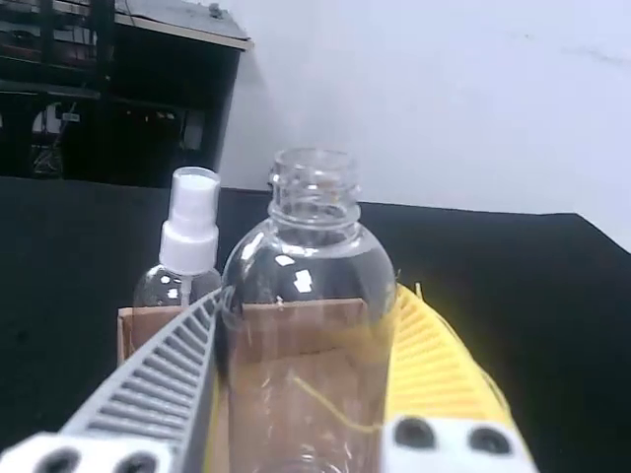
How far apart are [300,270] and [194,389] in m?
0.03

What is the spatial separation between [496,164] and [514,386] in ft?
2.20

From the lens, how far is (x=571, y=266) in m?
0.64

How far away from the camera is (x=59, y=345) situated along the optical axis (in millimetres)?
297

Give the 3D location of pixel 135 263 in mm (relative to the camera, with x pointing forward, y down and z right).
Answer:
(400, 28, -151)

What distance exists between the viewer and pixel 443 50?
1.07m

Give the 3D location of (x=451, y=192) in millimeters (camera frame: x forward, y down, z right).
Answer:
(1052, -94, 344)

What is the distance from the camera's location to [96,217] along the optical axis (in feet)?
1.48

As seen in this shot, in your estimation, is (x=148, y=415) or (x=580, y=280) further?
(x=580, y=280)

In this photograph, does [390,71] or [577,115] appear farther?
[390,71]

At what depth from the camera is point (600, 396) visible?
0.40m

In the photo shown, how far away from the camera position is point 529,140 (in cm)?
88.3

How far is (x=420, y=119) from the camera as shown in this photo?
1.13 meters

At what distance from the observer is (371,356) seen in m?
0.10

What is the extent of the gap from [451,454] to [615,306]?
610mm

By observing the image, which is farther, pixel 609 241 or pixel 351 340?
pixel 609 241

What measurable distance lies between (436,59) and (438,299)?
80.3cm
